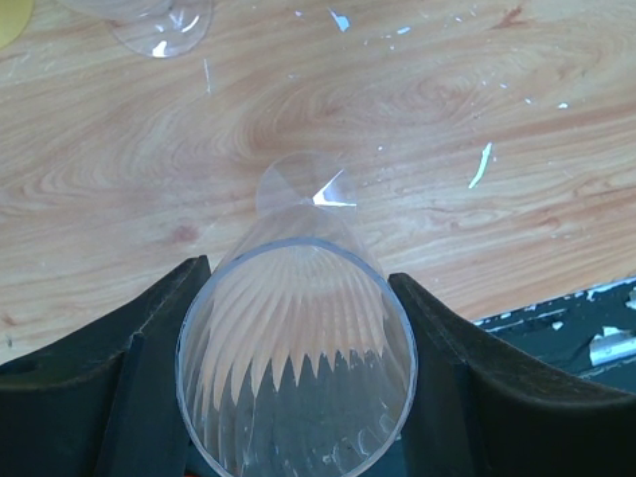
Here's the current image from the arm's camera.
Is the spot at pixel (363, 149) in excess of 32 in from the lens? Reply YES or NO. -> NO
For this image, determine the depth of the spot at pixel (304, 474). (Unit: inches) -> About 4.7 in.
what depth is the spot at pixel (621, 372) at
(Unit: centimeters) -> That's 41.1 cm.
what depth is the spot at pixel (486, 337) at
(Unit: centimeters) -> 9.7 cm.
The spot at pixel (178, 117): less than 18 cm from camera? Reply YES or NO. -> NO
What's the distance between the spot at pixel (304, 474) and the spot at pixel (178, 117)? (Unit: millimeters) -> Approximately 266 mm.
